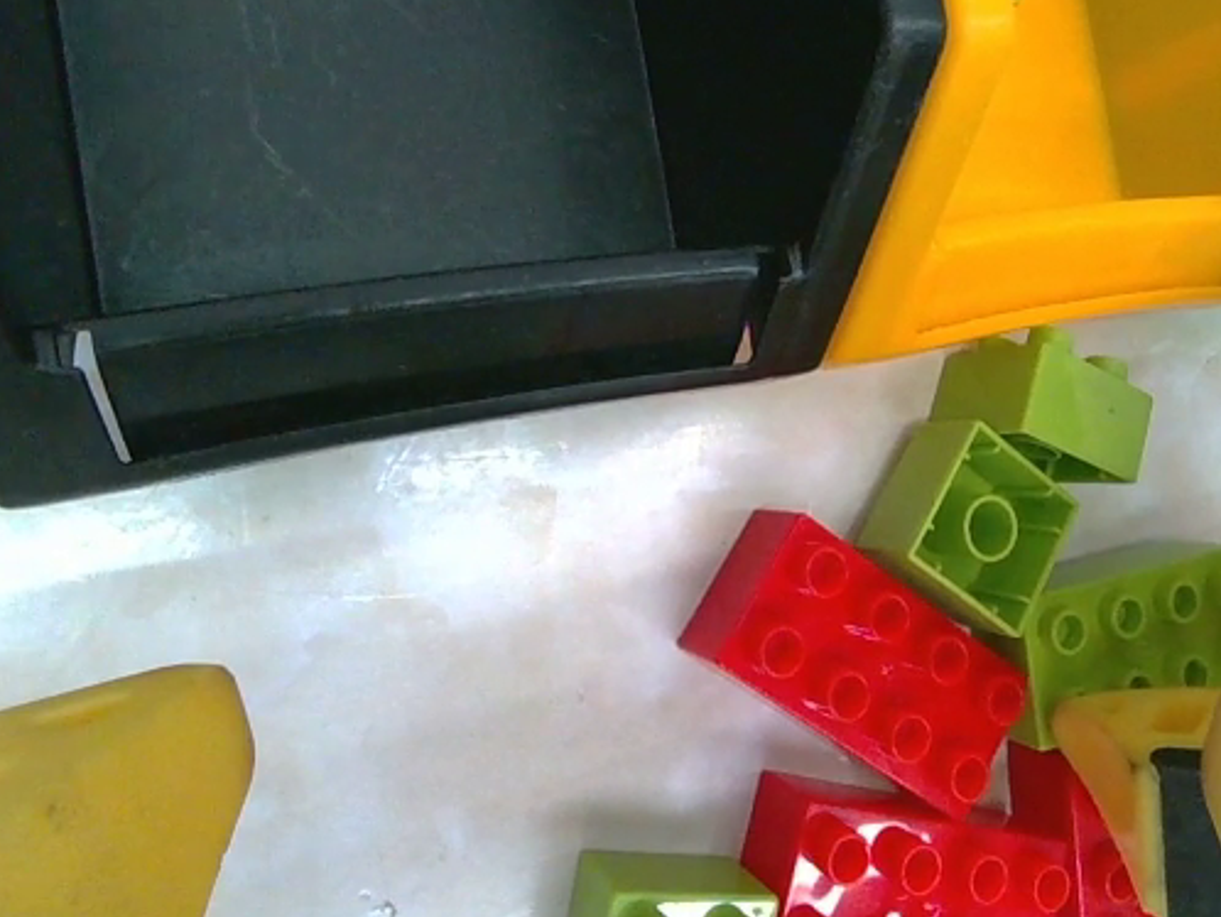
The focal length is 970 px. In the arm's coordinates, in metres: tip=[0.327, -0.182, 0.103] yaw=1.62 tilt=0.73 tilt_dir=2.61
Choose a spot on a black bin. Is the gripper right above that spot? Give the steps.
Black bin: pixel (344, 45)
Where the gripper would land: (506, 623)
Offset right in the picture ≈ -0.033 m
Offset up in the picture ≈ 0.100 m
Picture right, in the arm's axes = (cos(yaw), sin(yaw)) = (cos(1.62), sin(1.62)) = (-0.049, 0.999)
Picture up, in the arm's axes = (-sin(yaw), cos(yaw)) = (-0.999, -0.049)
Move = offset right · picture right + offset up · picture up = -0.033 · (-0.049, 0.999) + 0.100 · (-0.999, -0.049) = (-0.098, -0.038) m
New position = tip + move = (0.327, -0.182) + (-0.098, -0.038) = (0.229, -0.220) m
Length of the move = √((-0.098)² + (-0.038)²) = 0.105 m
Lined up (within 0.02 m)? 0.105 ≥ 0.02, so no
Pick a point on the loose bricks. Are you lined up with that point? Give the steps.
Loose bricks: pixel (859, 646)
Where the gripper would land: (506, 623)
Offset right in the picture ≈ 0.062 m
Offset up in the picture ≈ -0.005 m
Picture right, in the arm's axes = (cos(yaw), sin(yaw)) = (cos(1.62), sin(1.62)) = (-0.049, 0.999)
Picture up, in the arm's axes = (-sin(yaw), cos(yaw)) = (-0.999, -0.049)
Move = offset right · picture right + offset up · picture up = 0.062 · (-0.049, 0.999) + (-0.005) · (-0.999, -0.049) = (0.002, 0.062) m
New position = tip + move = (0.327, -0.182) + (0.002, 0.062) = (0.329, -0.120) m
Length of the move = √(0.002² + 0.062²) = 0.062 m
Lined up (within 0.02 m)? 0.062 ≥ 0.02, so no
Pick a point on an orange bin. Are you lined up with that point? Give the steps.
Orange bin: pixel (1178, 20)
Where the gripper would land: (506, 623)
Offset right in the picture ≈ 0.141 m
Offset up in the picture ≈ 0.130 m
Picture right, in the arm's axes = (cos(yaw), sin(yaw)) = (cos(1.62), sin(1.62)) = (-0.049, 0.999)
Picture up, in the arm's axes = (-sin(yaw), cos(yaw)) = (-0.999, -0.049)
Move = offset right · picture right + offset up · picture up = 0.141 · (-0.049, 0.999) + 0.130 · (-0.999, -0.049) = (-0.137, 0.134) m
New position = tip + move = (0.327, -0.182) + (-0.137, 0.134) = (0.190, -0.048) m
Length of the move = √((-0.137)² + 0.134²) = 0.192 m
Lined up (within 0.02 m)? 0.192 ≥ 0.02, so no
